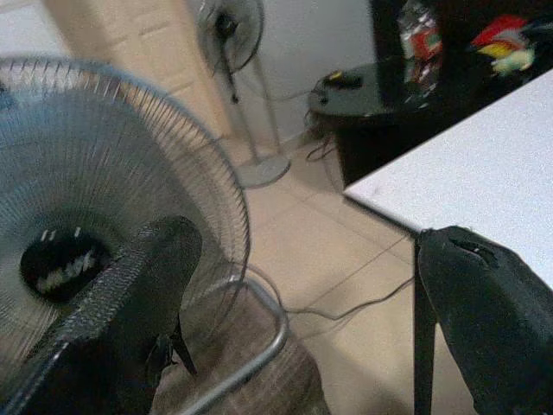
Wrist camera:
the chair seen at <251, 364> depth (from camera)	0.490 metres
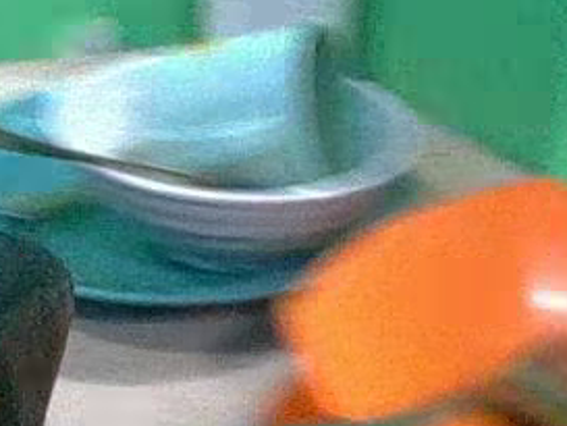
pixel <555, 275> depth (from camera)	0.301 metres
